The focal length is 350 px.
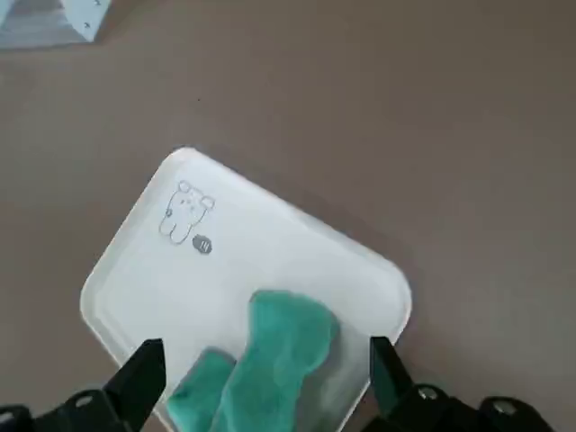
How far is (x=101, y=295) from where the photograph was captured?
38.8cm

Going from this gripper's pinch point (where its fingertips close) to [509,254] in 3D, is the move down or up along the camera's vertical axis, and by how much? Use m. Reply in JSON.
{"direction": "up", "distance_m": 0.028}

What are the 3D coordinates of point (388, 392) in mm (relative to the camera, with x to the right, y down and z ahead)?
(32, 56, 111)

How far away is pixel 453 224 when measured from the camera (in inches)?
10.43

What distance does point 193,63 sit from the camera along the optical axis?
0.447 metres

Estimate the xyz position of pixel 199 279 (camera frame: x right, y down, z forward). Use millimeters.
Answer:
(-89, 61, 342)

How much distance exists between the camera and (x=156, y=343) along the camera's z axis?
0.143 meters

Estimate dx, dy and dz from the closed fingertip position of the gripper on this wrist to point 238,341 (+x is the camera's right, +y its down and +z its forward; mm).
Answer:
(-36, 54, 149)

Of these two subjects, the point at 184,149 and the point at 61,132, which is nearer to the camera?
the point at 184,149

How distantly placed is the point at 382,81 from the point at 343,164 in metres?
0.089

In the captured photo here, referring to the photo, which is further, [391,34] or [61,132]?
[61,132]

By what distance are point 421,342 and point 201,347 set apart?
0.629ft

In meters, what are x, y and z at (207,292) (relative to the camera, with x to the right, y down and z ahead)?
(-0.079, 0.073, 0.334)

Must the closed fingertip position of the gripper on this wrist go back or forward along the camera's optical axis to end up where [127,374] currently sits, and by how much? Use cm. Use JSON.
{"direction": "back", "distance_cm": 4.6}

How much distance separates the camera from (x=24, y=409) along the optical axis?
93 millimetres

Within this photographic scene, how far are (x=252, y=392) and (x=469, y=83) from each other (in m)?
0.304

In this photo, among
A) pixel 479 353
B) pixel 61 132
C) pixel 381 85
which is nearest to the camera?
pixel 479 353

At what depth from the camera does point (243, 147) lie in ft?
1.219

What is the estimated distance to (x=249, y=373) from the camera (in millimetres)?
263

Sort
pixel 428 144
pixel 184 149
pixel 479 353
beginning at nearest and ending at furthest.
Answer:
pixel 479 353 < pixel 428 144 < pixel 184 149

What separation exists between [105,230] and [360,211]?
30.9 centimetres

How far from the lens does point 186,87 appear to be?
0.438 meters

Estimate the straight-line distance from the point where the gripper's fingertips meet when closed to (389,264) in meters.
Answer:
0.146

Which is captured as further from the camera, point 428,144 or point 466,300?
point 428,144

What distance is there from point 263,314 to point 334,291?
2.36 inches

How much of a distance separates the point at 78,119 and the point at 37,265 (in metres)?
0.220

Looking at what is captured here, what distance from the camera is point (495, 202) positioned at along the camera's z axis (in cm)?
25.8
